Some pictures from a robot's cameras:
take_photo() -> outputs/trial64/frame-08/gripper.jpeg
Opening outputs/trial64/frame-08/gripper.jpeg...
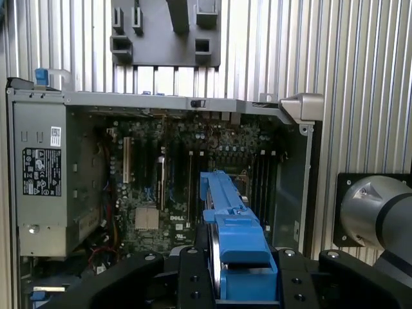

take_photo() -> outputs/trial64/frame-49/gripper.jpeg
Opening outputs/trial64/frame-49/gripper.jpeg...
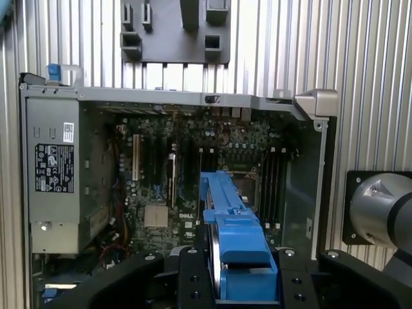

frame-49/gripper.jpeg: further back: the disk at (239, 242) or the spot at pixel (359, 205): spot at pixel (359, 205)
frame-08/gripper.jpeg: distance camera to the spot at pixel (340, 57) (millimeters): 501
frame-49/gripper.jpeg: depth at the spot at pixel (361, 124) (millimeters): 515
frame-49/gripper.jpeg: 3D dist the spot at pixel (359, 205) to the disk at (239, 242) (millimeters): 499
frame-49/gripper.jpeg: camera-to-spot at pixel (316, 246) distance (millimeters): 355
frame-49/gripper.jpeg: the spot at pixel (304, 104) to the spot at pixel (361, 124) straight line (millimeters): 257
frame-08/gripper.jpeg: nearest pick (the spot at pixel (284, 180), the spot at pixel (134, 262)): spot at pixel (134, 262)
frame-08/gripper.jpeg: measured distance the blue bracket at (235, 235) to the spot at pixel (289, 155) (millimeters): 352
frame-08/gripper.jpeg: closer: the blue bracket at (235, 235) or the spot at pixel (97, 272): blue bracket at (235, 235)
